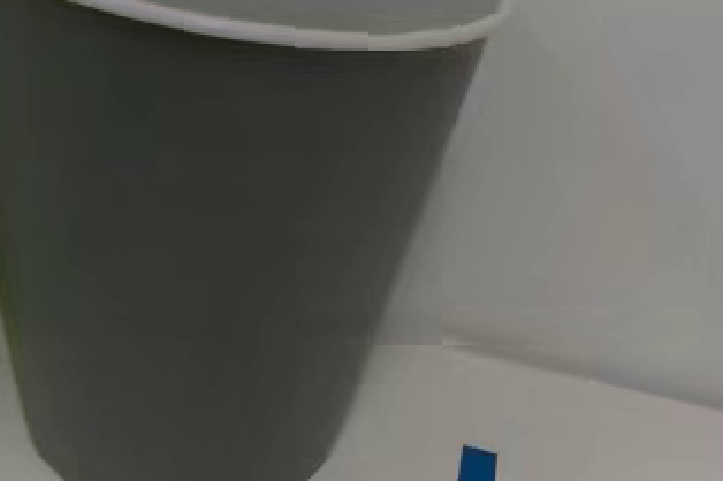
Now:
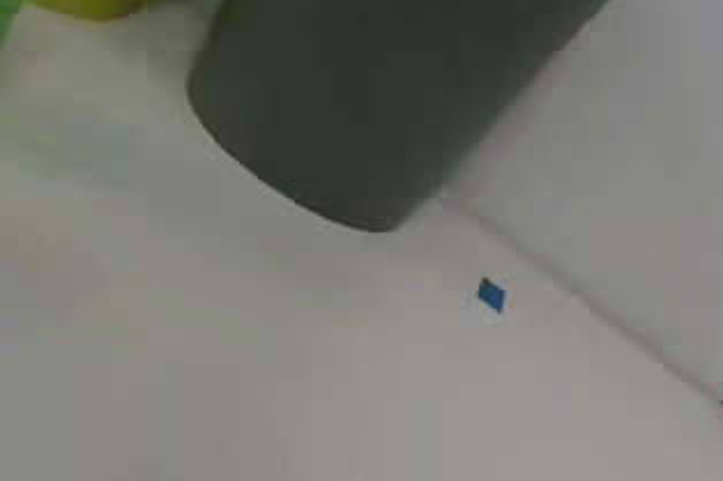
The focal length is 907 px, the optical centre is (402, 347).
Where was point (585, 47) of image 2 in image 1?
[481, 113]
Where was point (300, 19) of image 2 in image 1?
[68, 349]
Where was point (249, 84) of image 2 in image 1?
[61, 421]
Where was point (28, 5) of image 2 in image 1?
out of view
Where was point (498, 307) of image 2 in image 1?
out of view
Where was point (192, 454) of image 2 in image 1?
out of view
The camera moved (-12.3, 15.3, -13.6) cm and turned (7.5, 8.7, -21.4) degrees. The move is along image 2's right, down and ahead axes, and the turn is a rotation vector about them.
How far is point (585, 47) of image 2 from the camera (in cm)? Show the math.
In image 1: (481, 113)
Lens distortion: small
With the camera's turn undone = (481, 113) rotated by (-7.5, -8.7, 21.4) degrees = (402, 253)
Parallax in y = 253 - 47 = 206 px
Pixels from centre = 253 - 347 = -94 px
Depth = (focal length * move down - pixels from centre * move ahead) / parallax = (907 * 15.3 - (-94) * (-13.6)) / 206 = (13877.1 - 1278.4) / 206 = 12598.7 / 206 = 61.2 cm
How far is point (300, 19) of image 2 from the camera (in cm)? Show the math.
In image 1: (68, 349)
Lens distortion: small
With the camera's turn undone = (68, 349) rotated by (-7.5, -8.7, 21.4) degrees = (-94, 312)
Parallax in x = -94 - 300 = -394 px
Pixels from centre = -94 - 402 = -496 px
Depth = (focal length * move right - pixels from centre * move ahead) / parallax = (907 * (-12.3) - (-496) * (-13.6)) / (-394) = (-11156.1 - 6745.6) / (-394) = -17901.7 / (-394) = 45.4 cm
